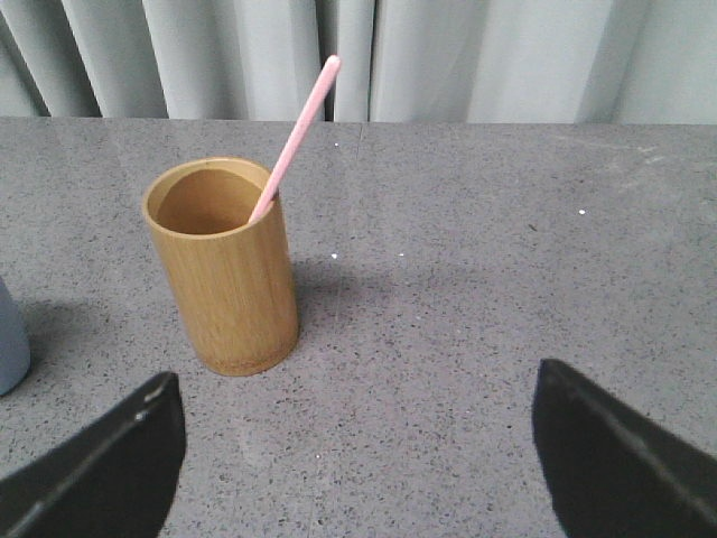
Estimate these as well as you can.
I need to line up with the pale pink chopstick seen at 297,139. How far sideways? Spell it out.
Left by three centimetres
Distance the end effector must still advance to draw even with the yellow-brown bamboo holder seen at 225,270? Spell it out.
Nineteen centimetres
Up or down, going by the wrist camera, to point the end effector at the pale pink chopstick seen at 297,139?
Up
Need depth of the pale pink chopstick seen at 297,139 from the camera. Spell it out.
Twenty-nine centimetres
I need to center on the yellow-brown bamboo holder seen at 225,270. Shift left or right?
Left
